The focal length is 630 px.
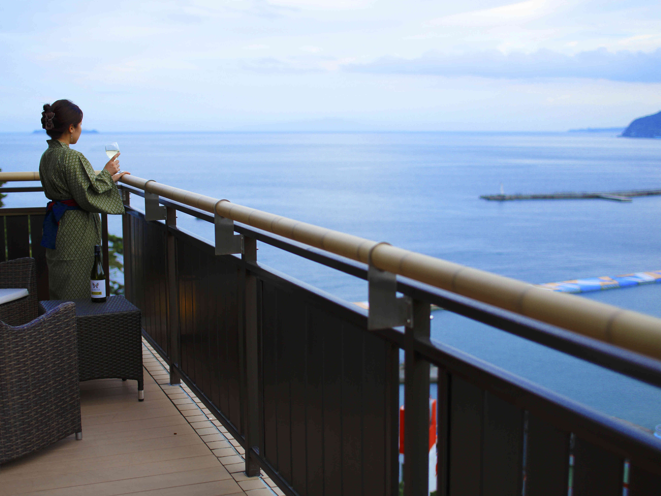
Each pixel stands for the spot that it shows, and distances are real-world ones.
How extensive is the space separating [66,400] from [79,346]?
55 centimetres

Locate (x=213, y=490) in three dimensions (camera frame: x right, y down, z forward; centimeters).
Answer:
(-46, 94, 245)

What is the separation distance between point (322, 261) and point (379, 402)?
1.32 feet

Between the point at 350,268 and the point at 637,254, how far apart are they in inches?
3354

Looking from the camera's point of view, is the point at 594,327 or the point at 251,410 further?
the point at 251,410

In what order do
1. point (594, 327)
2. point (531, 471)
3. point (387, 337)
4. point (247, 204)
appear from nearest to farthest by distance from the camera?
point (594, 327) < point (531, 471) < point (387, 337) < point (247, 204)

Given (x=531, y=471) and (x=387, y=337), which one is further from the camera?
(x=387, y=337)

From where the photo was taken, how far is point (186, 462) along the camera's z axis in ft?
8.79

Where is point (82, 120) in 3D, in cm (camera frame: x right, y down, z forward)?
(-148, -76, 375)

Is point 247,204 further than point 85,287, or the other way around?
point 247,204

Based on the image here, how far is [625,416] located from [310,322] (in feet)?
185

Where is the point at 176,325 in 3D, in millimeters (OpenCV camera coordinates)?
(-848, 427, 3476)

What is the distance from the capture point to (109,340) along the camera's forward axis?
3.32 meters

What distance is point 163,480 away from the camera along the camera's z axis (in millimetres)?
2518

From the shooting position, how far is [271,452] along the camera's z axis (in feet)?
7.55

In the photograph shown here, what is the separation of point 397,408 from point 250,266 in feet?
3.27

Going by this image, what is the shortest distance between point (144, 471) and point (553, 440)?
200cm

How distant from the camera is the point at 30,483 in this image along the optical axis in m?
2.47

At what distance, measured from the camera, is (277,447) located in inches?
88.4

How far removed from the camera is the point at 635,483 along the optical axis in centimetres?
91

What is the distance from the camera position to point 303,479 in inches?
80.6

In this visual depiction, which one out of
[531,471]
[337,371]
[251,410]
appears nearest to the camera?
[531,471]

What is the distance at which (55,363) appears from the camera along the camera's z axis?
266 cm
